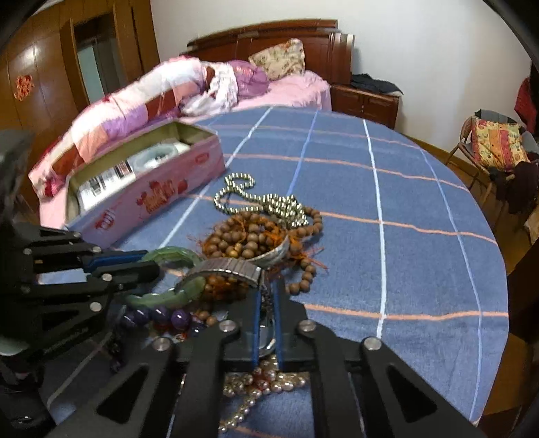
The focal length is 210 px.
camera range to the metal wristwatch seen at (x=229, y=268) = 11 cm
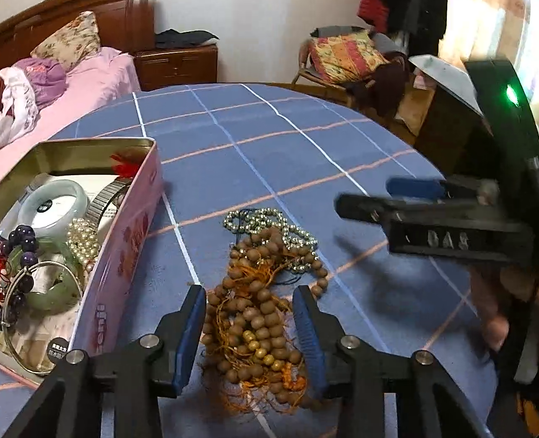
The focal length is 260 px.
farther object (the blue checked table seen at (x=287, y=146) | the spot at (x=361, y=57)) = the spot at (x=361, y=57)
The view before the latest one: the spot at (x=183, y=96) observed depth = 89 cm
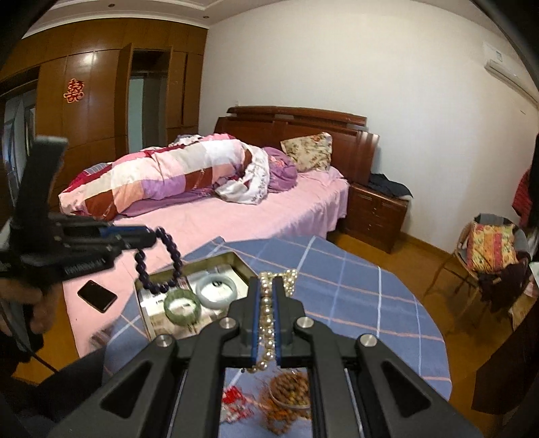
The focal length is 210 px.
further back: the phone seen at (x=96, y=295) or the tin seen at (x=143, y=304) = the phone
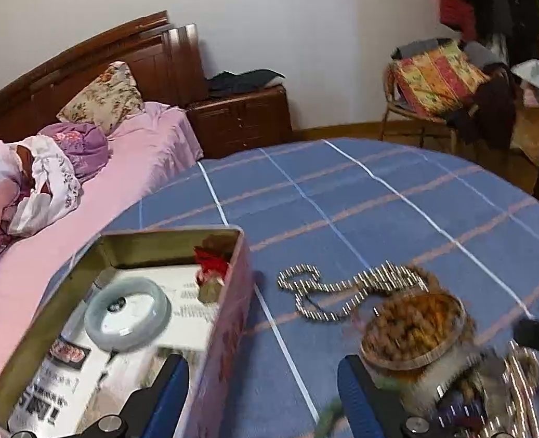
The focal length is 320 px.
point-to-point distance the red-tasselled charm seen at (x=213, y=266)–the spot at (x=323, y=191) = 16 cm
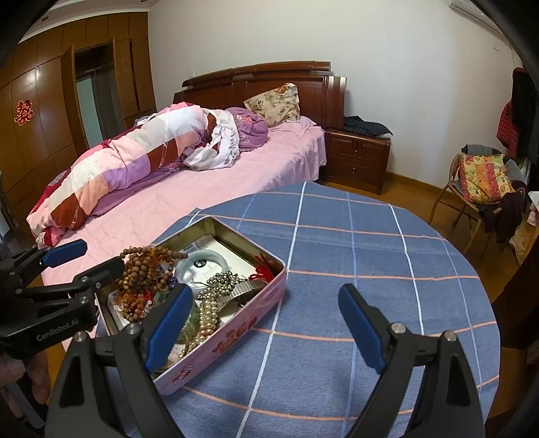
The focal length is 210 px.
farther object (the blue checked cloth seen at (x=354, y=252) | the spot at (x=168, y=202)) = the spot at (x=168, y=202)
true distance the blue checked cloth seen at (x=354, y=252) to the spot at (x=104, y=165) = 98 cm
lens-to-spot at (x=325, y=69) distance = 133 cm
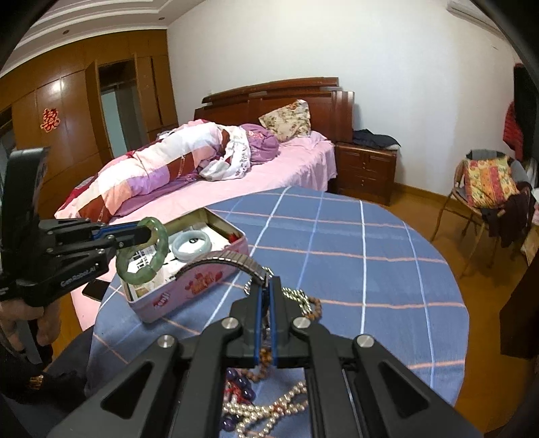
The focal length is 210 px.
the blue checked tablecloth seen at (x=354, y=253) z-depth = 31 cm
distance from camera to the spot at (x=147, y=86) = 215 cm
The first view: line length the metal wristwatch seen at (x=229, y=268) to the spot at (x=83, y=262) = 11 cm
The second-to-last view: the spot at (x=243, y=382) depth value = 16 cm
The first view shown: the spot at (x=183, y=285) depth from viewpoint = 12 cm
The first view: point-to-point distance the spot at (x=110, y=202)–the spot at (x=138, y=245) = 5 cm
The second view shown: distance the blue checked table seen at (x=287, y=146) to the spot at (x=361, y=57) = 131 cm
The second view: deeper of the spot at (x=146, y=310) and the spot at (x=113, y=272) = the spot at (x=146, y=310)
